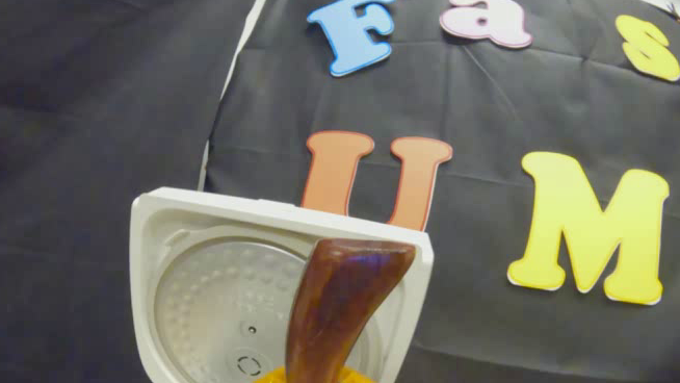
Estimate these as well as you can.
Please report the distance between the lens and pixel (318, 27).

84.4 cm

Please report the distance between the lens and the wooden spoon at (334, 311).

8.3 cm

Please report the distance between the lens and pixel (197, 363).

19.8 cm

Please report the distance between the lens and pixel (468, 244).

59.0 cm

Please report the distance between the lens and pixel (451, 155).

64.8 cm

